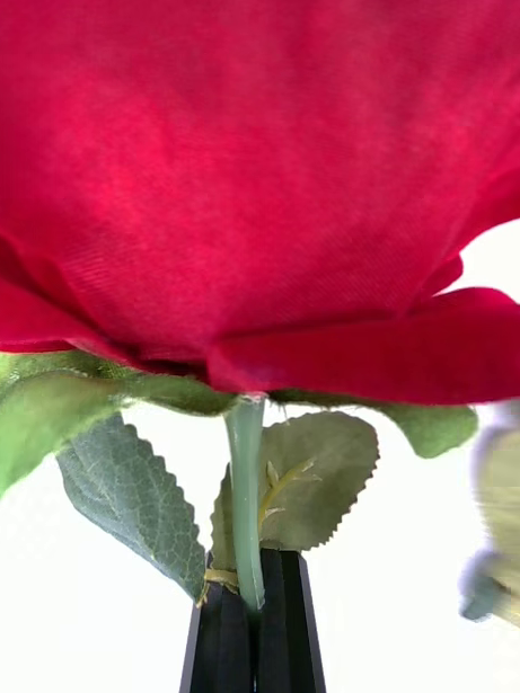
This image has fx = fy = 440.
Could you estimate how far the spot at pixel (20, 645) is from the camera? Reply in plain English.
The camera is separated from the spot at pixel (20, 645) by 0.209 meters.

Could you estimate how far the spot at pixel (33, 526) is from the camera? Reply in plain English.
The camera is separated from the spot at pixel (33, 526) by 0.182 meters.

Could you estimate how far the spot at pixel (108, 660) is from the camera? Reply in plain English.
The camera is separated from the spot at pixel (108, 660) by 0.209 meters.

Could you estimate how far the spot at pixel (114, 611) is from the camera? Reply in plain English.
The camera is separated from the spot at pixel (114, 611) by 0.197 meters.

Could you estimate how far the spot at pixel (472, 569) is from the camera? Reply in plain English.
The camera is separated from the spot at pixel (472, 569) by 0.175 meters.

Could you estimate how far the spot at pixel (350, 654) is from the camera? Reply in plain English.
The camera is separated from the spot at pixel (350, 654) by 0.197 meters.

